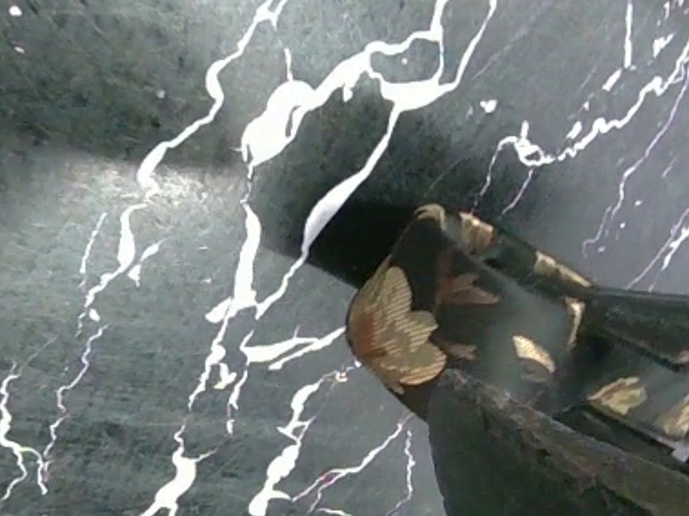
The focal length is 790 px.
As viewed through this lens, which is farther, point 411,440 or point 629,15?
point 411,440

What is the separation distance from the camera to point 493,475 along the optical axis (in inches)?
4.76

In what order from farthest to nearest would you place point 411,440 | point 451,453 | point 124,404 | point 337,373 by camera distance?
point 411,440 → point 337,373 → point 124,404 → point 451,453

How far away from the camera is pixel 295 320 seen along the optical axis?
0.208m

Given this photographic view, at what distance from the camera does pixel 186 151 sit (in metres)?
0.166

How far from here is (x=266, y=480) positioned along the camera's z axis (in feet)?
0.775

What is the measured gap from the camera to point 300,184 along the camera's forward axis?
7.32 inches

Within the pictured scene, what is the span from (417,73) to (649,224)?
110mm

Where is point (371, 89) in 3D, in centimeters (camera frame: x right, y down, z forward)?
(0.5, -3.8, 18.2)

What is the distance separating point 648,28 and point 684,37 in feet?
0.047

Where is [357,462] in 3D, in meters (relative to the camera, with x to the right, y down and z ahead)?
(0.003, 0.065, 0.254)

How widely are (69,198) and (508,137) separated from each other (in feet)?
0.369

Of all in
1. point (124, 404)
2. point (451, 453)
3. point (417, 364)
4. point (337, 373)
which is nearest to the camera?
point (451, 453)

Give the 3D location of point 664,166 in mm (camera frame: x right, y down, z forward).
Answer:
(91, -26, 248)

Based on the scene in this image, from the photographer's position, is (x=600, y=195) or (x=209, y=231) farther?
(x=600, y=195)

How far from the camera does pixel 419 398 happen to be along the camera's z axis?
0.174 m

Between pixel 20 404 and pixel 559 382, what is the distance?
123 mm

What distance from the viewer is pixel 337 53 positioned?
0.173 m

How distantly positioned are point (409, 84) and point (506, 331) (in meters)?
0.061

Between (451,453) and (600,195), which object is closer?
(451,453)

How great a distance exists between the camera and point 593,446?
0.108 metres

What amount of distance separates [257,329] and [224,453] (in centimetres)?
4.3

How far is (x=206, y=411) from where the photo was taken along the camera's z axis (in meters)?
0.209
